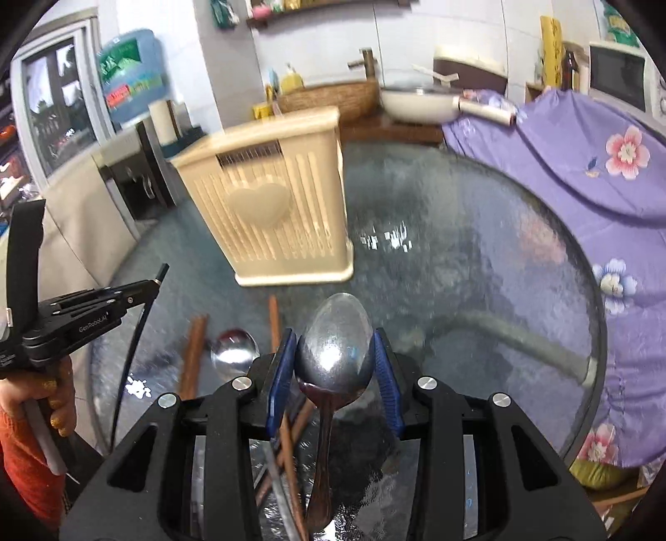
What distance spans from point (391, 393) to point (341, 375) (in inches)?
1.24

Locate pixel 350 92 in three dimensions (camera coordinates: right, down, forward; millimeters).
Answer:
(56, -560, 675)

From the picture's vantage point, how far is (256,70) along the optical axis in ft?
3.066

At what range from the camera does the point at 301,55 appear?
34.85 inches

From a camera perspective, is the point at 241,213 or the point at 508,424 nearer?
the point at 508,424

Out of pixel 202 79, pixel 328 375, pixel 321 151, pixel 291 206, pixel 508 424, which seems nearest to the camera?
pixel 508 424

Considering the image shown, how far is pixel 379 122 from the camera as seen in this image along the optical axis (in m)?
0.745

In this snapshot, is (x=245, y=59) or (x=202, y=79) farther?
(x=245, y=59)

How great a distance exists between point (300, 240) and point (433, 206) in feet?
0.705

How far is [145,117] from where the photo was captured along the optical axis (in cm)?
59.9

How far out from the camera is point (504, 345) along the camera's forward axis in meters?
0.180

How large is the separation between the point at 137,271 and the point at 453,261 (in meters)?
0.476

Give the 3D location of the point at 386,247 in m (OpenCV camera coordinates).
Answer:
(0.062, -0.025, 0.292)

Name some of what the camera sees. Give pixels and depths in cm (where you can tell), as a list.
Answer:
- chopstick [133,345]
- metal spoon [335,354]: 11.0 cm

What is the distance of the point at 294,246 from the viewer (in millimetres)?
241

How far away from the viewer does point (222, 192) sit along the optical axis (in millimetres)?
198

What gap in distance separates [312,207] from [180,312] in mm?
201

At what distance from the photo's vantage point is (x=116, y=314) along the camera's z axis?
127 mm
